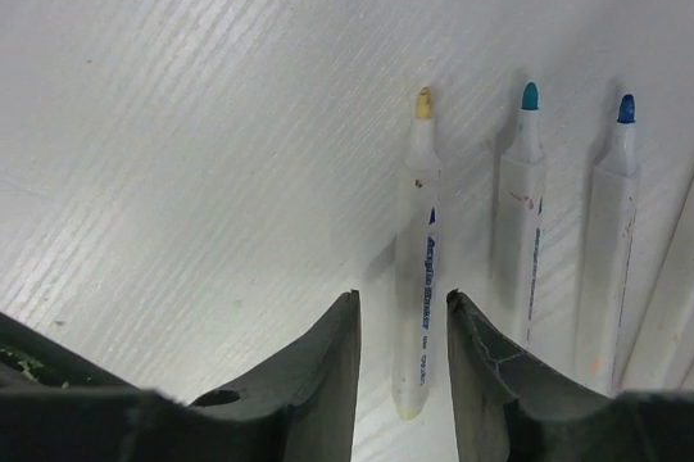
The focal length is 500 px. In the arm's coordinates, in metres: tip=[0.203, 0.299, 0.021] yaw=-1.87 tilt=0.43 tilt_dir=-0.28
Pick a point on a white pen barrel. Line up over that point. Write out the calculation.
White pen barrel: pixel (611, 217)
Spot straight below the gripper: (404, 282)
Gap right in the image ~ 0.058 m
Gap up in the image ~ 0.024 m
Image right, in the arm's axes = (cos(yaw), sin(yaw)) = (cos(-1.87), sin(-1.87)) = (-0.295, -0.956)
Image up, in the arm's axes = (-sin(yaw), cos(yaw)) = (0.956, -0.295)
Move = gap right * image right + gap up * image up = 0.058 * (-0.295, -0.956) + 0.024 * (0.956, -0.295) = (0.006, -0.063) m
Goal = tip + move = (0.203, 0.299) + (0.006, -0.063) = (0.209, 0.236) m
Length of the move = sqrt(0.006**2 + (-0.063)**2) = 0.063 m
Lined up before the move (within 0.02 m)? 0.063 >= 0.02, so no
